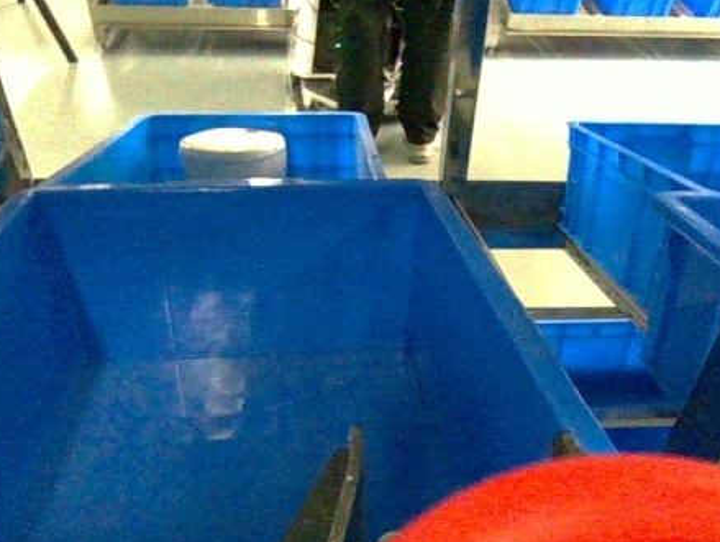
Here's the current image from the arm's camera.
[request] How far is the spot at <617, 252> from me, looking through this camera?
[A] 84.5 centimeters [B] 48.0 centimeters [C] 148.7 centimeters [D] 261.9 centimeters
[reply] [A]
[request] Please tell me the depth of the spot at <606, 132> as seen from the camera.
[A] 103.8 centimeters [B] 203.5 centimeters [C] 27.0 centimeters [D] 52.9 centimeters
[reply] [A]
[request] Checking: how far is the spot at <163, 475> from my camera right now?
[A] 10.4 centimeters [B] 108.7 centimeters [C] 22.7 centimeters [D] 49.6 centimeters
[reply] [D]
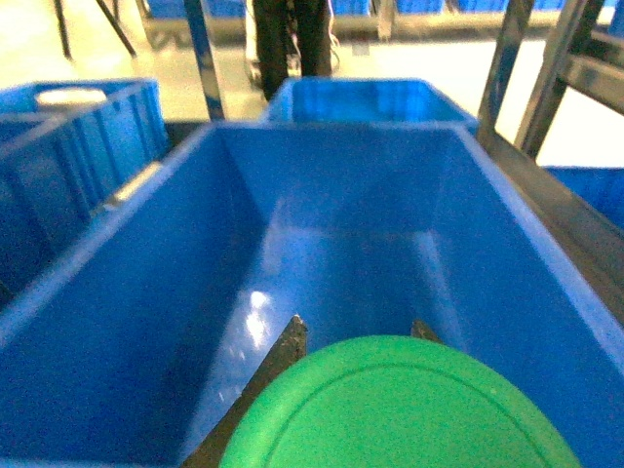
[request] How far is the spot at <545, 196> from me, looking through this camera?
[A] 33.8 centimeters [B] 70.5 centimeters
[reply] [B]
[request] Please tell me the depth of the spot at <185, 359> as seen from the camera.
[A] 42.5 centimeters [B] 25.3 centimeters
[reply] [A]
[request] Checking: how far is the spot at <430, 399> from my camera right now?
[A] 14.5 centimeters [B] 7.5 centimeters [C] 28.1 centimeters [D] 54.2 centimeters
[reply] [B]
